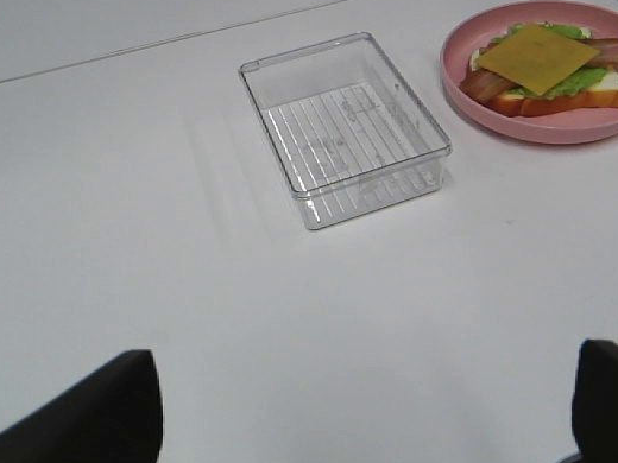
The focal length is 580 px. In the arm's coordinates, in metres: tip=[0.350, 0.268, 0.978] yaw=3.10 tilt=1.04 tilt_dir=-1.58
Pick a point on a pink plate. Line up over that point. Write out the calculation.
Pink plate: pixel (581, 126)
Spot straight below the gripper: below the picture
Error right in the picture ≈ 0.178 m
Error up in the picture ≈ 0.334 m
Picture right, in the arm's axes = (cos(yaw), sin(yaw)) = (cos(3.10), sin(3.10)) = (-0.999, 0.042)
Picture up, in the arm's axes = (-sin(yaw), cos(yaw)) = (-0.042, -0.999)
Move = error right · picture right + error up · picture up = 0.178 · (-0.999, 0.042) + 0.334 · (-0.042, -0.999) = (-0.192, -0.326) m
Target = tip + move = (0.350, 0.268) + (-0.192, -0.326) = (0.158, -0.058) m
Length of the move = √((-0.192)² + (-0.326)²) = 0.378 m
Lined up to begin with (within 0.02 m)? 0.378 ≥ 0.02, so no
